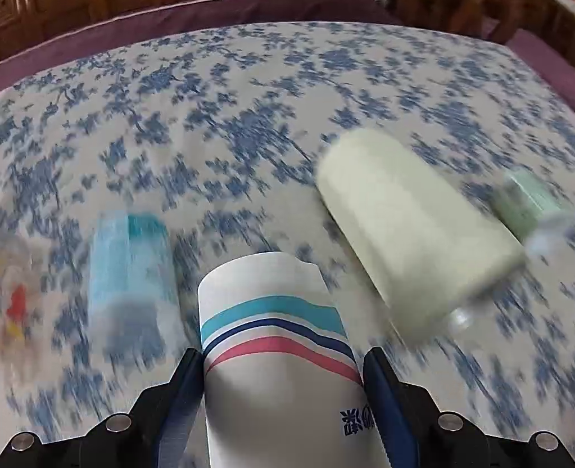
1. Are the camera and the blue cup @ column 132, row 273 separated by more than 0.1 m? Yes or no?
Yes.
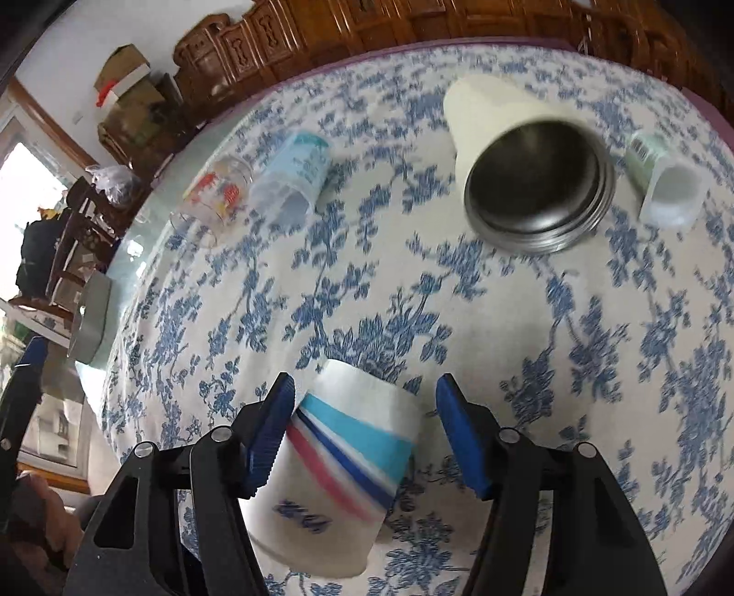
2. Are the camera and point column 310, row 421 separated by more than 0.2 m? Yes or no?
No.
